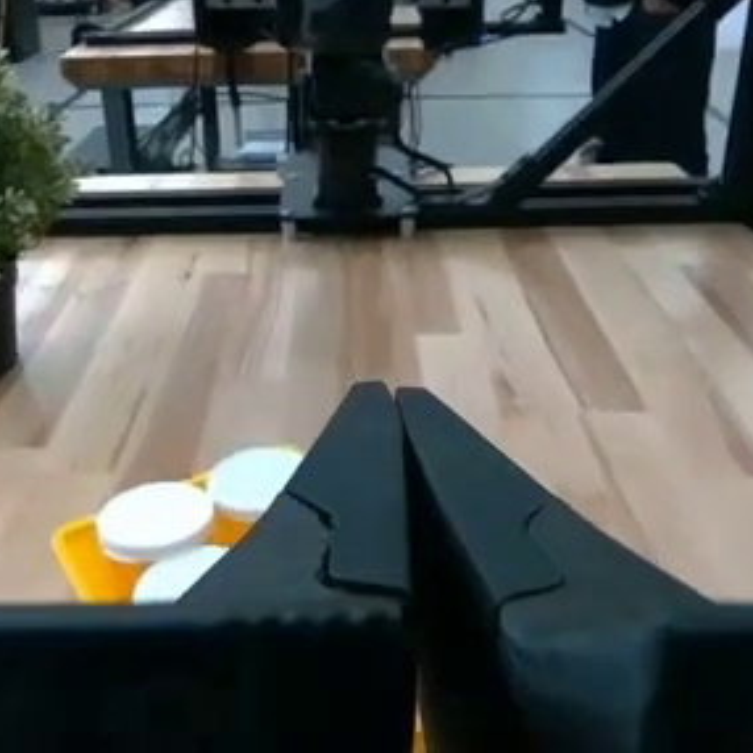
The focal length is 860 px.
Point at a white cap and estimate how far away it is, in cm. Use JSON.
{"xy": [156, 517], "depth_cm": 32.2}
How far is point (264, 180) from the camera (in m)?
0.861
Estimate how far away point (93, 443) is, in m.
0.486
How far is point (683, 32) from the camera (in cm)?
69.6
